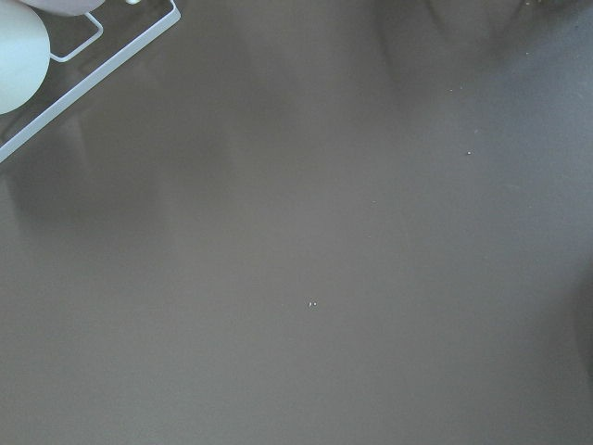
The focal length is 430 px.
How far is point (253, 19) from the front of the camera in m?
0.352

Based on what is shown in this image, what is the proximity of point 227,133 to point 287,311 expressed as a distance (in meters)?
0.152

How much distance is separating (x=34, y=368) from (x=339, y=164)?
299 millimetres

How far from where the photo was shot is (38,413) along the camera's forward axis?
1.147ft

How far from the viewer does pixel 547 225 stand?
34.7 centimetres

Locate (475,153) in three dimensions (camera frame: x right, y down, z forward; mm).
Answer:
(144, -58, 348)

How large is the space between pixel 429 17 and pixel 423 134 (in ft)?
0.316

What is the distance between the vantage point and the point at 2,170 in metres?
0.353

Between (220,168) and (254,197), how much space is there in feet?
0.118

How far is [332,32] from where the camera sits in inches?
13.82

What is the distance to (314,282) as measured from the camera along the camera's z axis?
0.348 metres

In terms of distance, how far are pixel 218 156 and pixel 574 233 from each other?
29.5 cm

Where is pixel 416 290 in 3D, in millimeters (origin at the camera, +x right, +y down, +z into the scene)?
(96, 53, 347)

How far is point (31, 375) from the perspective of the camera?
1.148 feet

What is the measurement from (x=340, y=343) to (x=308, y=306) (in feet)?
0.130

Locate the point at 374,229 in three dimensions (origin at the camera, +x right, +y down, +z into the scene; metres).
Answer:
(0.063, 0.004, 0.348)

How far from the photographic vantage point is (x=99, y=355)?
13.76 inches

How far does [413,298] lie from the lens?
34.7 cm
